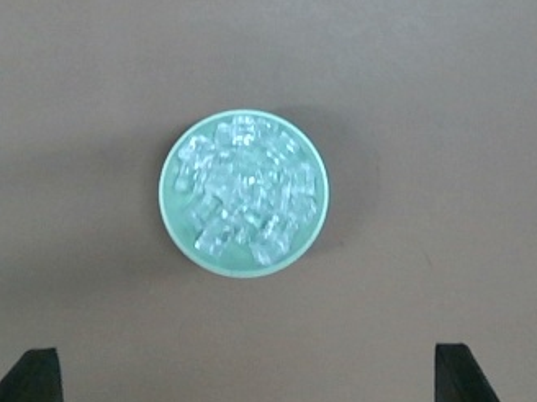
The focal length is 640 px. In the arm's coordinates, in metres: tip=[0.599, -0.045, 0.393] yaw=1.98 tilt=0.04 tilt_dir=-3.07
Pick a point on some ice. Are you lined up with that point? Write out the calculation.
Ice: pixel (246, 192)
Going straight down, the gripper lands at: (266, 165)
Error right in the picture ~ -0.017 m
Error up in the picture ~ -0.022 m
Picture right, in the arm's axes = (cos(yaw), sin(yaw)) = (cos(1.98), sin(1.98)) = (-0.398, 0.917)
Picture up, in the arm's axes = (-sin(yaw), cos(yaw)) = (-0.917, -0.398)
Move = error right * picture right + error up * picture up = -0.017 * (-0.398, 0.917) + (-0.022) * (-0.917, -0.398) = (0.027, -0.007) m
New position = tip + move = (0.599, -0.045) + (0.027, -0.007) = (0.626, -0.052) m
Distance to move = sqrt(0.027**2 + (-0.007)**2) = 0.028 m
Lined up (within 0.02 m)? 0.028 >= 0.02, so no
